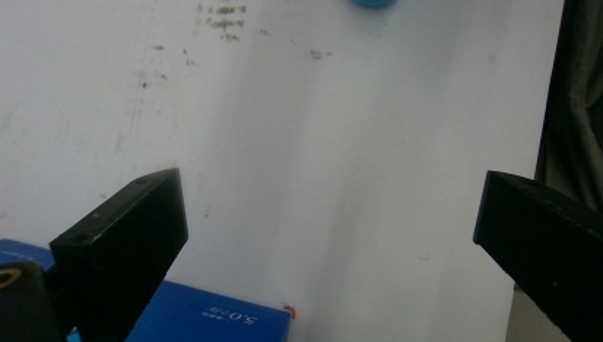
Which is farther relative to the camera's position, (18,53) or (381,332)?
(18,53)

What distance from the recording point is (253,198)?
23.4 cm

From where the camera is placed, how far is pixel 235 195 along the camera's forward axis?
236 mm

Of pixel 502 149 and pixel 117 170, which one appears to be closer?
pixel 502 149

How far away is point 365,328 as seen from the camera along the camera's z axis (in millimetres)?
222

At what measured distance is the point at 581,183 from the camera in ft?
1.035

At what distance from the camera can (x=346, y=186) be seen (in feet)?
0.748

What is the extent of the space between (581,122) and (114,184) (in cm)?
43.8

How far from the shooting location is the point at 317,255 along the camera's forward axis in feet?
0.747

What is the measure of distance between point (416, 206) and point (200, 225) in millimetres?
158

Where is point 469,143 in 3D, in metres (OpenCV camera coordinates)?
(0.117, -0.019, 0.222)

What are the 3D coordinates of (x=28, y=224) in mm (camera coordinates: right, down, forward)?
(-222, 43, 253)

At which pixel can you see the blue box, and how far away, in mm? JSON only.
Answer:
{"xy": [215, 322], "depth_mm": 191}

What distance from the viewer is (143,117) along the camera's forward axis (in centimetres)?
24.7

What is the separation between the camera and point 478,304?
0.708 ft

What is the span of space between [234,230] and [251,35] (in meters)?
0.148

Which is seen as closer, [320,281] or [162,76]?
[320,281]

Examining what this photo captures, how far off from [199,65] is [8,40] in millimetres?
172
